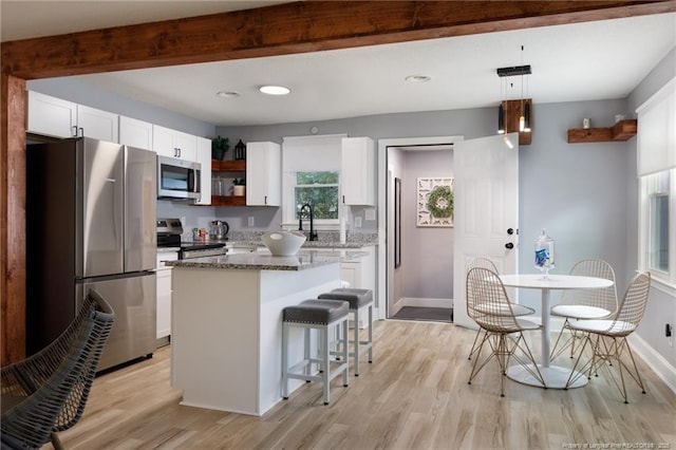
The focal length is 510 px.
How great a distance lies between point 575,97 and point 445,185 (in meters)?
2.19

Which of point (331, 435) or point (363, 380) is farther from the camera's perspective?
point (363, 380)

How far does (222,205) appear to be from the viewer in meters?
6.58

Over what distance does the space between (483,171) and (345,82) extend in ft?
5.88

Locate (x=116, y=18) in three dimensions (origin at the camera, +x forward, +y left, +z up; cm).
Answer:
(311, 134, 125)

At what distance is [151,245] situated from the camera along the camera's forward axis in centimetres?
429

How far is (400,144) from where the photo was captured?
19.6ft

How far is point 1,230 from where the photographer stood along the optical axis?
349 cm

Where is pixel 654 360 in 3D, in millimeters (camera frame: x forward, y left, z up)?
(3980, -2457, -1054)

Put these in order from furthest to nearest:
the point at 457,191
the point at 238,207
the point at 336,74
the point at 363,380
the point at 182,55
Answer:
the point at 238,207 → the point at 457,191 → the point at 336,74 → the point at 363,380 → the point at 182,55

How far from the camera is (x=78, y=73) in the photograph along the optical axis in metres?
3.53

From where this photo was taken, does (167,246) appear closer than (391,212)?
Yes

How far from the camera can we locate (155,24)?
3150mm

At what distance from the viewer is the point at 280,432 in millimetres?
2764

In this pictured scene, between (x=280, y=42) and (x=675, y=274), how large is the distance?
10.4 feet

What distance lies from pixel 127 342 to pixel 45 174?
141cm

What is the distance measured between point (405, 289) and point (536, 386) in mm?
3756

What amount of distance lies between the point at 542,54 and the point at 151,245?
11.3ft

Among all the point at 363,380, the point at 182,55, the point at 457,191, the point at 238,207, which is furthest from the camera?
the point at 238,207

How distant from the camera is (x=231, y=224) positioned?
6.77 m

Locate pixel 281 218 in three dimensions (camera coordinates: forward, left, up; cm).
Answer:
(660, 73, 9)

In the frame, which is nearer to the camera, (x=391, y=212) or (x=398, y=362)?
(x=398, y=362)

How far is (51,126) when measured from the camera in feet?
13.2
